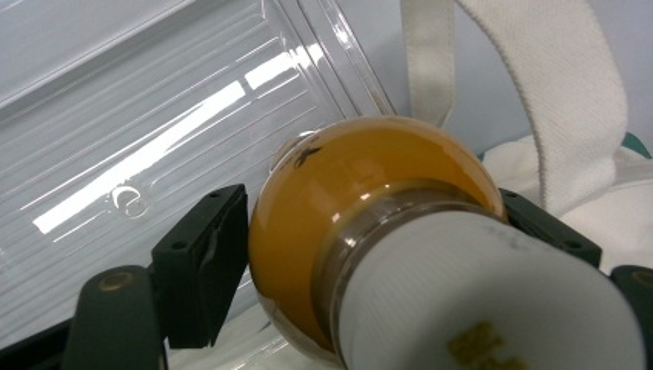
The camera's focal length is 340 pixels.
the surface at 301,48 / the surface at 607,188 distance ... 6.0 inches
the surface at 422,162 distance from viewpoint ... 3.1 inches
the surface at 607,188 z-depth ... 4.1 inches
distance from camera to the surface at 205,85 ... 7.1 inches
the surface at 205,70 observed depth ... 7.1 inches
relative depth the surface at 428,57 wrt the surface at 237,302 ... -1.3 inches
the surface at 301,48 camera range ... 7.3 inches
